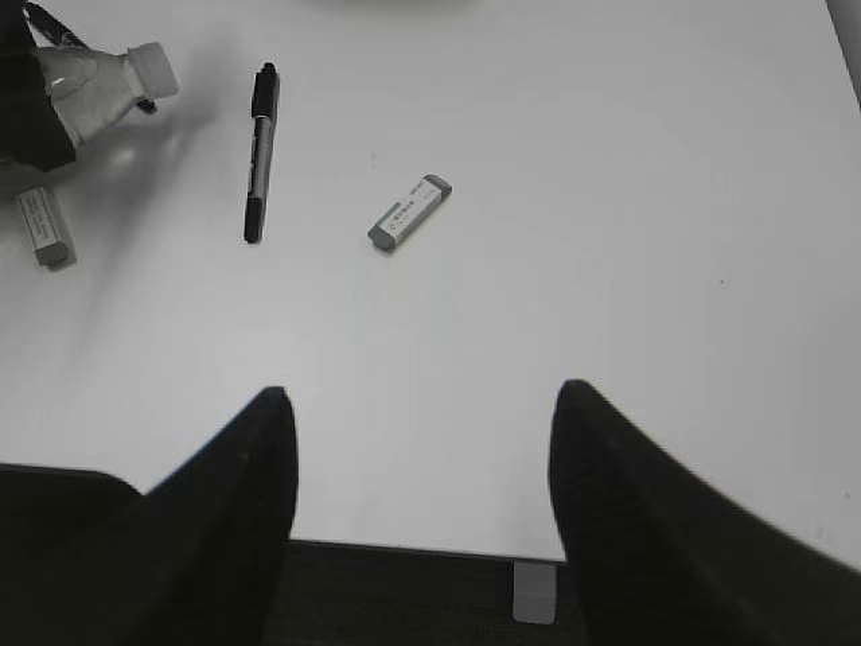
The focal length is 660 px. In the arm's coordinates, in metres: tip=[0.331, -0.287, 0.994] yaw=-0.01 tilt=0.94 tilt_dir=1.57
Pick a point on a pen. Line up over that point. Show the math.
Pen: at (264, 101)
Spot straight below the gripper: (430, 576)
Error right in the picture ≈ -0.103 m
Error up in the picture ≈ 0.285 m
Picture right, in the arm's axes = (cos(yaw), sin(yaw)) = (cos(-0.01), sin(-0.01)) = (1.000, -0.010)
Picture up, in the arm's axes = (-sin(yaw), cos(yaw)) = (0.010, 1.000)
Move = error right × picture right + error up × picture up = -0.103 × (1.000, -0.010) + 0.285 × (0.010, 1.000) = (-0.100, 0.286) m
Target = tip + move = (0.331, -0.287) + (-0.100, 0.286) = (0.231, -0.001) m
Distance to move = √((-0.100)² + 0.286²) = 0.303 m
Lined up before the move (within 0.02 m)? 0.303 ≥ 0.02, so no
